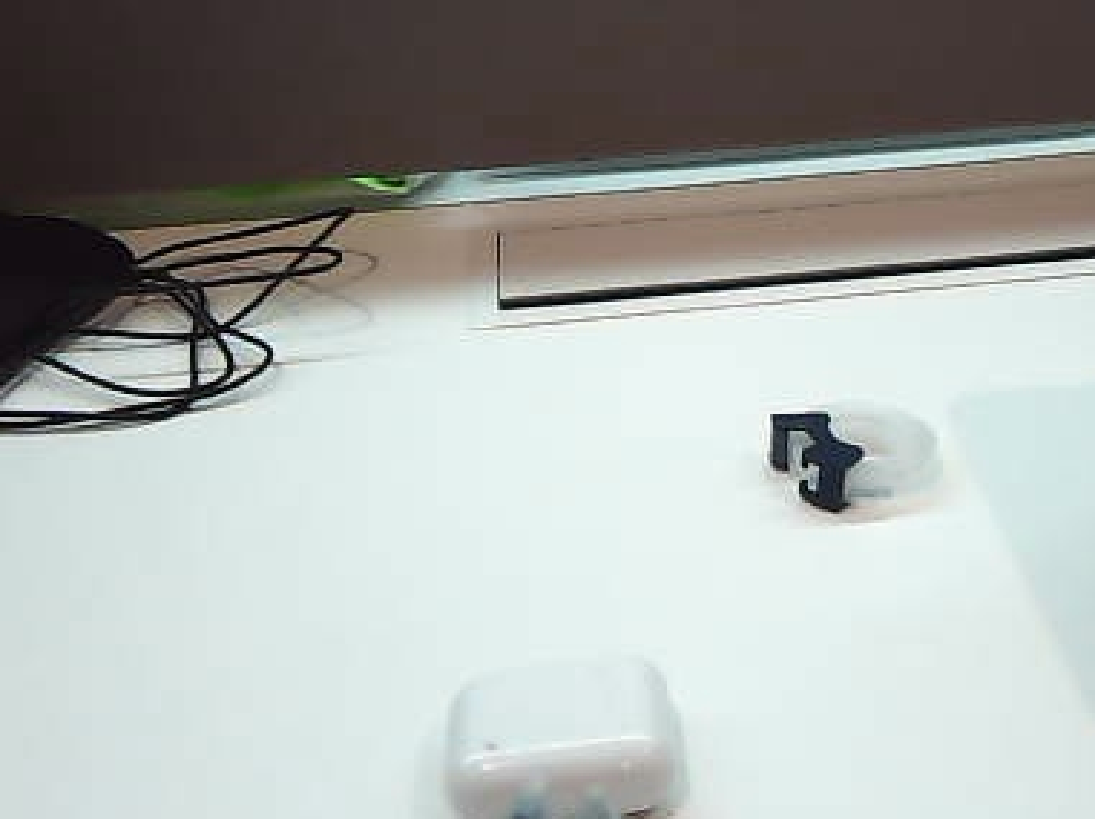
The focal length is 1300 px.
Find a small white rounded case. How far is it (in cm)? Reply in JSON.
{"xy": [564, 742], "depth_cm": 31.7}
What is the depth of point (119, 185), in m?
0.68
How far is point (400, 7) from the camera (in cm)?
64.7
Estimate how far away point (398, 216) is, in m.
0.70
